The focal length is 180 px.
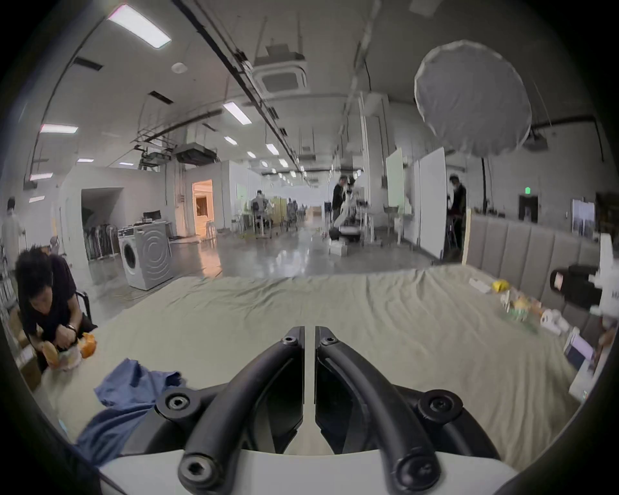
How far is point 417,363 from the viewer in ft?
1.170

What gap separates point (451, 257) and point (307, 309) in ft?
10.661

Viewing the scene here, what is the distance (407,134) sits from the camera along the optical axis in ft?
17.333

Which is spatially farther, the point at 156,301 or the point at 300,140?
the point at 300,140

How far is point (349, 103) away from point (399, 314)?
6295 millimetres

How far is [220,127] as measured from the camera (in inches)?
216.19

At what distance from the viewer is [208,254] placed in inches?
149.03

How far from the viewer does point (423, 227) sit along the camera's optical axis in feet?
9.994

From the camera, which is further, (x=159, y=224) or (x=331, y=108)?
(x=331, y=108)

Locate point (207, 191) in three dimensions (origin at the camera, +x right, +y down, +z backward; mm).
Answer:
(-4043, -2260, -6352)

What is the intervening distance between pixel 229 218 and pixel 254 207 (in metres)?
1.339

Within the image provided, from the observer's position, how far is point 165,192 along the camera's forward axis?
5.455m

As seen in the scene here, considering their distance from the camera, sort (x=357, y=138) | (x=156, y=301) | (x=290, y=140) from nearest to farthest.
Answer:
(x=156, y=301) → (x=357, y=138) → (x=290, y=140)

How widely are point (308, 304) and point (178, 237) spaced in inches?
278.29

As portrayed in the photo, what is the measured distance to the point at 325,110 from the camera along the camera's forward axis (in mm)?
5450

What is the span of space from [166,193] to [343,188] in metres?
6.486

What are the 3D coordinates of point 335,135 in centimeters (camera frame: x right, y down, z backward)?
(106.8, -474.4, -678.2)

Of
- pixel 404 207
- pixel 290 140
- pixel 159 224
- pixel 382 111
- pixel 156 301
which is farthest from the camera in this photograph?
pixel 290 140

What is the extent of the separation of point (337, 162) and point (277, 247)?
4.805 metres

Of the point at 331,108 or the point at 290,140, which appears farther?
the point at 290,140

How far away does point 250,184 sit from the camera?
6.812 meters

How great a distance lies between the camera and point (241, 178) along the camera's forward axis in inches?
261.32

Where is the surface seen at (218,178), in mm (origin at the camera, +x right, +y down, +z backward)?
(-3526, -2712, -6212)
